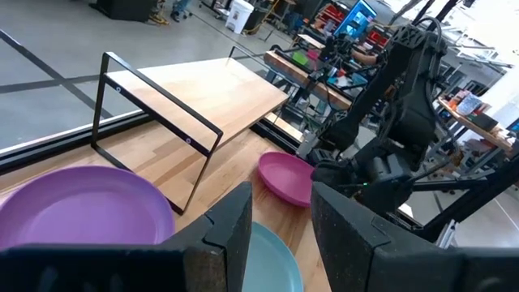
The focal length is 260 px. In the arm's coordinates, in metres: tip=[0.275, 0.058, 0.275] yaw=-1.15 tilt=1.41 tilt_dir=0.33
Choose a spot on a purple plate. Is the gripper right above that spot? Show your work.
Purple plate: pixel (85, 203)
Going straight down, the gripper lands: below the image
Gap right in the image ~ -0.149 m
Gap up in the image ~ 0.188 m
Image right, in the arm's axes = (cos(yaw), sin(yaw)) = (cos(-1.15), sin(-1.15)) = (0.408, -0.913)
Image up, in the arm's axes = (-sin(yaw), cos(yaw)) = (0.913, 0.408)
Move = gap right * image right + gap up * image up = -0.149 * (0.408, -0.913) + 0.188 * (0.913, 0.408) = (0.111, 0.213) m
Target = tip + move = (0.275, 0.058) + (0.111, 0.213) = (0.386, 0.271) m
Length of the move = sqrt(0.111**2 + 0.213**2) = 0.240 m
Lined up (within 0.02 m)? 0.240 >= 0.02, so no
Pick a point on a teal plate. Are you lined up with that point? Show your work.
Teal plate: pixel (272, 275)
Going straight down, the gripper lands: below the image
Gap right in the image ~ 0.150 m
Gap up in the image ~ 0.174 m
Image right, in the arm's axes = (cos(yaw), sin(yaw)) = (cos(-1.15), sin(-1.15)) = (0.408, -0.913)
Image up, in the arm's axes = (-sin(yaw), cos(yaw)) = (0.913, 0.408)
Move = gap right * image right + gap up * image up = 0.150 * (0.408, -0.913) + 0.174 * (0.913, 0.408) = (0.220, -0.066) m
Target = tip + move = (0.275, 0.058) + (0.220, -0.066) = (0.495, -0.008) m
Length of the move = sqrt(0.220**2 + (-0.066)**2) = 0.230 m
Lined up (within 0.02 m)? 0.230 >= 0.02, so no
